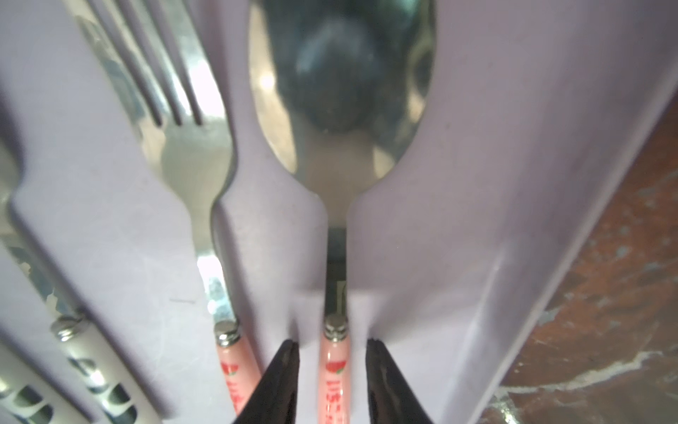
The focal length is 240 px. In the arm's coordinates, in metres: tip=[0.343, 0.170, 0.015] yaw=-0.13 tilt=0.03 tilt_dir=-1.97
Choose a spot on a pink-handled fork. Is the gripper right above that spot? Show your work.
Pink-handled fork: pixel (190, 154)
Spot straight below the gripper: (334, 348)
Offset right in the image ~ -0.039 m
Offset up in the image ~ 0.073 m
Image right, in the arm's axes = (cos(yaw), sin(yaw)) = (cos(-0.13), sin(-0.13)) = (0.992, -0.130)
Image up, in the arm's axes = (-sin(yaw), cos(yaw)) = (0.130, 0.992)
Move = offset right * image right + offset up * image up = -0.039 * (0.992, -0.130) + 0.073 * (0.130, 0.992) = (-0.029, 0.077) m
Target = tip + move = (0.343, 0.170) + (-0.029, 0.077) = (0.314, 0.247) m
Length of the move = sqrt((-0.029)**2 + 0.077**2) = 0.082 m
Lined up (within 0.02 m)? 0.082 >= 0.02, so no
